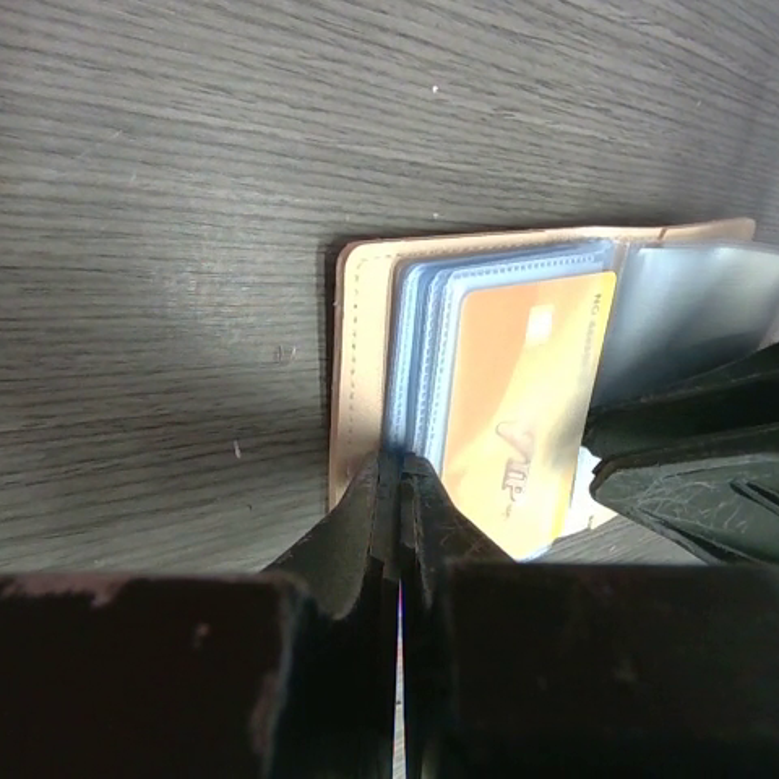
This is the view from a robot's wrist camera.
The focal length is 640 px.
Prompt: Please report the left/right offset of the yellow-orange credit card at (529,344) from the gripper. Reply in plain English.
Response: 3.3 cm right, more or less.

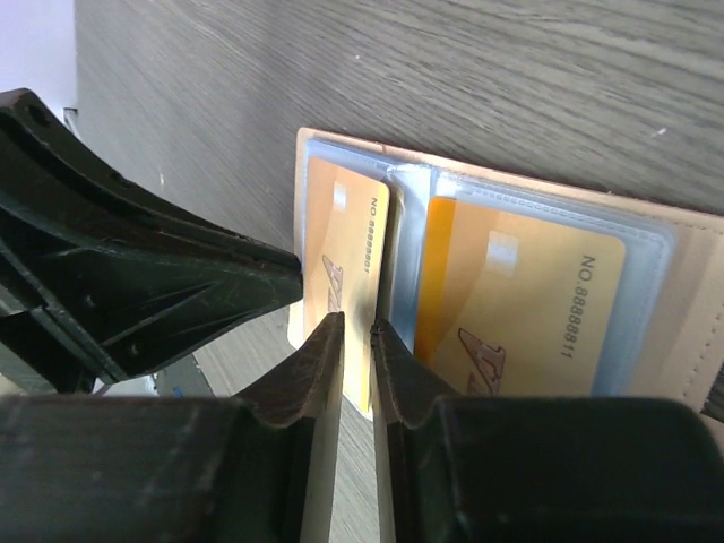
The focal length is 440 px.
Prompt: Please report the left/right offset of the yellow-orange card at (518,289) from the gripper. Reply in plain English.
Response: 4.4 cm right, more or less.

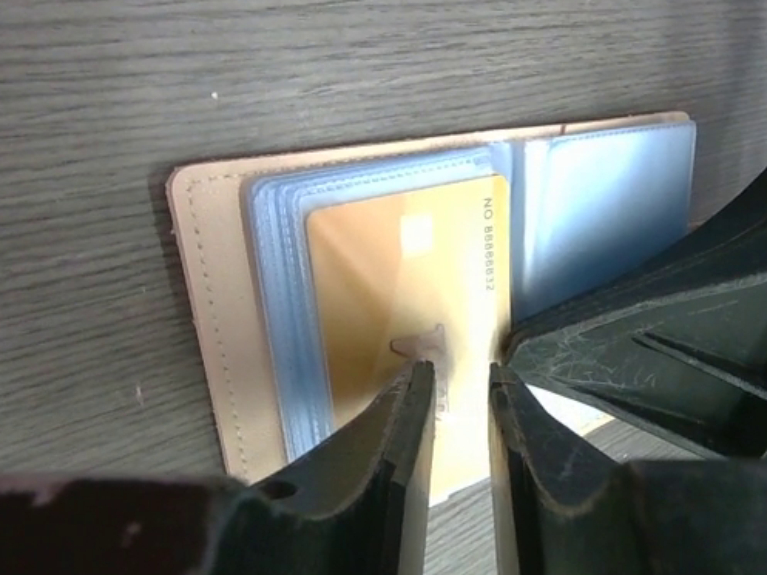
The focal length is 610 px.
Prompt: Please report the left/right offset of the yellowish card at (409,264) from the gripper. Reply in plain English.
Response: 1.1 cm left, more or less.

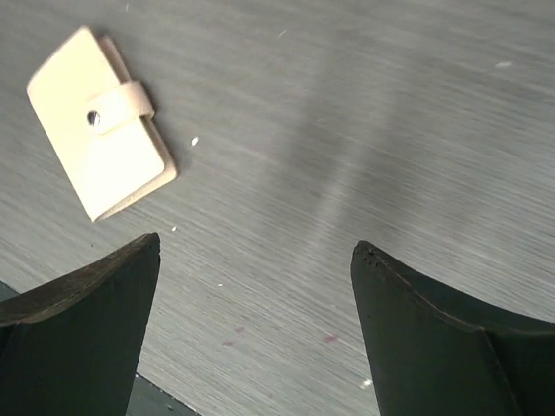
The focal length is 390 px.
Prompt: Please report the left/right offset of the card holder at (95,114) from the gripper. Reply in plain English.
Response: 10.3 cm left, more or less.

